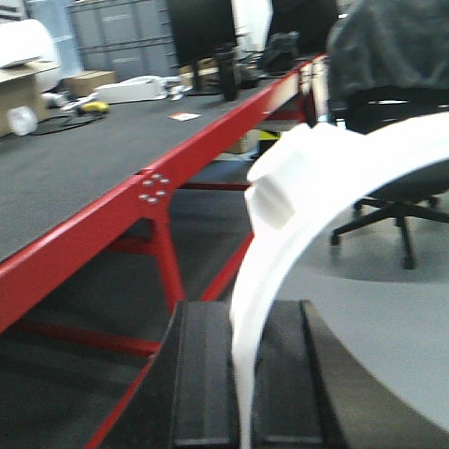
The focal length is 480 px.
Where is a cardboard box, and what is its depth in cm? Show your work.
Pixel: (80, 84)
Endpoints: (68, 89), (114, 72)
Size in pixels = sqrt((114 - 68)^2 + (89 - 72)^2) = 49 px
Physical size ≈ 25.1 cm
Depth = focal length * physical size / size in pixels = 480 * 25.1 / 49 = 245.9 cm
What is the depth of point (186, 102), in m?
1.973
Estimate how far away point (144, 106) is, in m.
2.006
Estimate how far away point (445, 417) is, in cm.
131.6
